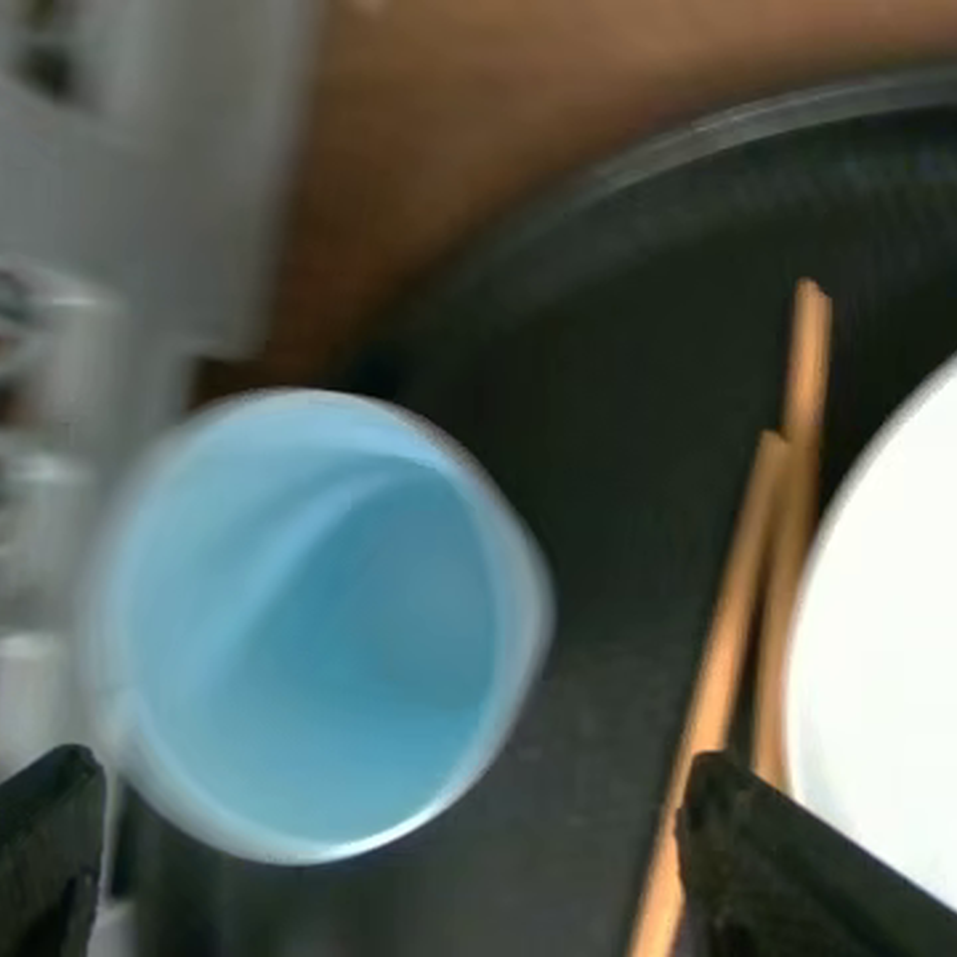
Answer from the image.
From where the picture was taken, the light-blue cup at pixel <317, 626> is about 18.2 cm away.
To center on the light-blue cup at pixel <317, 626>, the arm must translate left.
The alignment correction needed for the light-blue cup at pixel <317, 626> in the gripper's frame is 1.5 cm to the left and 3.3 cm down.
